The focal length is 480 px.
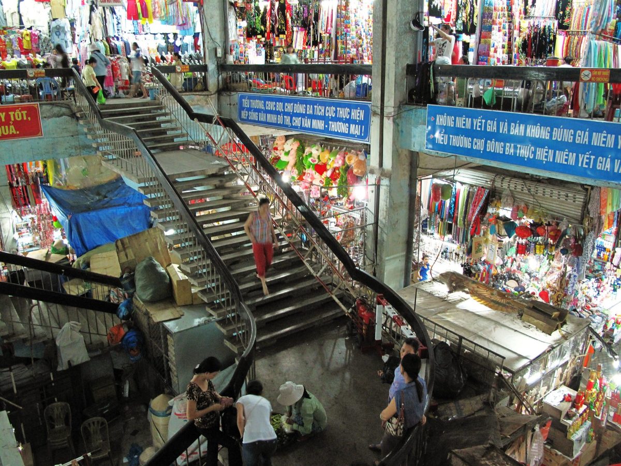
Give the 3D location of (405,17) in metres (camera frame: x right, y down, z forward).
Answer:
(1.72, -3.88, 8.75)

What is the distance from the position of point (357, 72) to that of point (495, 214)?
4.40m

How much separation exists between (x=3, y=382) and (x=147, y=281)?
332 cm

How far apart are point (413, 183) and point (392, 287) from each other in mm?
2268

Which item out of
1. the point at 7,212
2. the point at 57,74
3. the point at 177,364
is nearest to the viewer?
the point at 177,364

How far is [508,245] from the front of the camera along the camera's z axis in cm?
1123

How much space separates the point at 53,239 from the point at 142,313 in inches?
315

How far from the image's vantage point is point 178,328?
847 centimetres

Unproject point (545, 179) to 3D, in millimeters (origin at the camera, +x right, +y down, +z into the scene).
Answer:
(4879, -1111, 10055)

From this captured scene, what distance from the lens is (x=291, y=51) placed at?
13.4 m

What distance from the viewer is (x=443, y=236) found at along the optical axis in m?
12.1

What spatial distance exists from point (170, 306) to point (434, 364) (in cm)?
535

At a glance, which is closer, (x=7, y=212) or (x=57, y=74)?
(x=57, y=74)

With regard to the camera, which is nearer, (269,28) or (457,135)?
(457,135)

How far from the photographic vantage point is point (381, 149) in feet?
30.9

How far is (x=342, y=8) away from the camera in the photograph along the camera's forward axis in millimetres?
14281

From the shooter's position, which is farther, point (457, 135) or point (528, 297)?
point (528, 297)

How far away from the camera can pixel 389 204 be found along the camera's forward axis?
959 cm

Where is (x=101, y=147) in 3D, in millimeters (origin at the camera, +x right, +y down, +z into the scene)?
(-5200, -2115, 12039)

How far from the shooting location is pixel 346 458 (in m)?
5.95

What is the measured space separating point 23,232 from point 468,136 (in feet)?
47.3

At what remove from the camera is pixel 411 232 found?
10.2 metres

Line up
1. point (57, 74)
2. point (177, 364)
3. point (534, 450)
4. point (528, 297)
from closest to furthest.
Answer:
1. point (534, 450)
2. point (177, 364)
3. point (528, 297)
4. point (57, 74)
